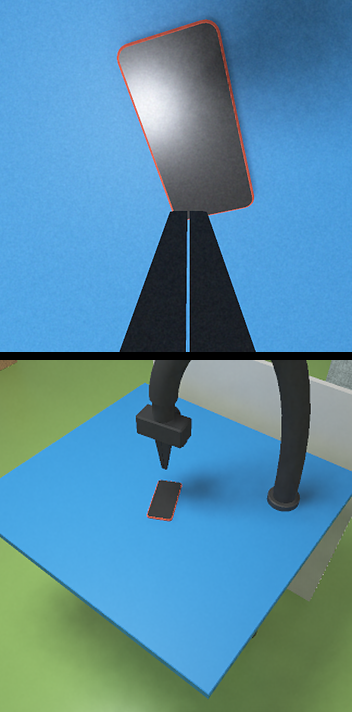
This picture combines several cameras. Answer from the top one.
The distance from the spot at (82, 192) to the phone seen at (189, 117) is 0.12 m.
The distance from the spot at (11, 65) to the spot at (68, 141) is 0.07 m.
The distance from the spot at (188, 135) to the spot at (308, 123) is 0.09 m.
The distance from the spot at (348, 290) to the spot at (181, 34) is 0.30 m.
The nearer to the camera, of the phone seen at (189, 117) and the spot at (348, 290), is the phone seen at (189, 117).
The spot at (308, 123) appears at a camera distance of 0.20 m.
Comparing the spot at (188, 135) with the spot at (181, 34), the nearer to the camera is the spot at (181, 34).
The spot at (68, 141) has a depth from the camera of 0.23 m.
